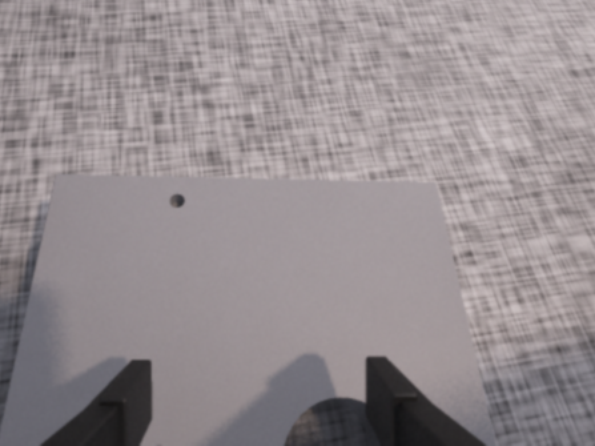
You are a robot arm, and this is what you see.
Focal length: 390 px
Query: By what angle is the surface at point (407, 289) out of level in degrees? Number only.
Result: 0
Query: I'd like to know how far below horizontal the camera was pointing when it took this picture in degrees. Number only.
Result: 66
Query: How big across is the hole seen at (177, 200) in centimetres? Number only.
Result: 0.6
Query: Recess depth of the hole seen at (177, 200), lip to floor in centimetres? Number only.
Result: 0.7
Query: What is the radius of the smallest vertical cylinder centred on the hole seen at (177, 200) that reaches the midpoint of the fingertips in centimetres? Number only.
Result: 7.1
